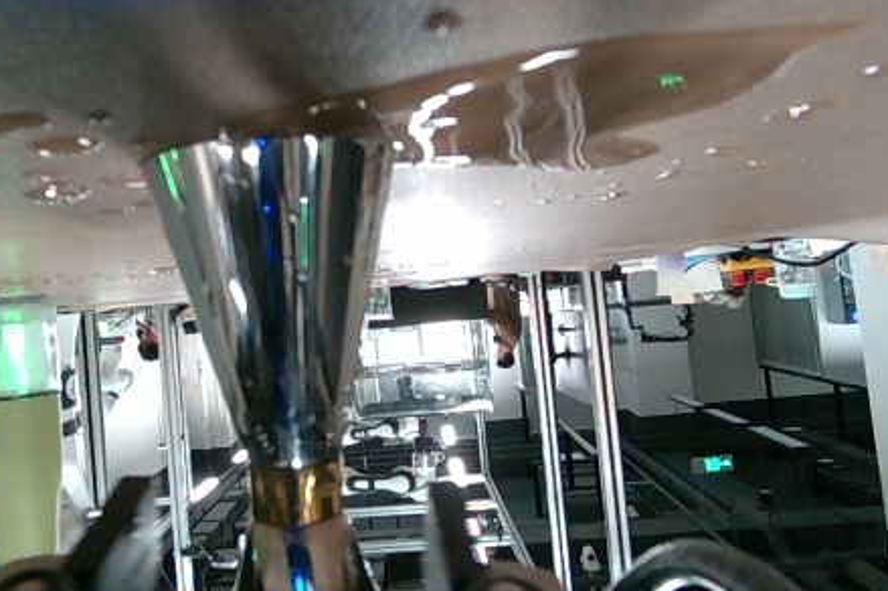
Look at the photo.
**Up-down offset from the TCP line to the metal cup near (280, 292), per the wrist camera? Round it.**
Up: 6 cm.

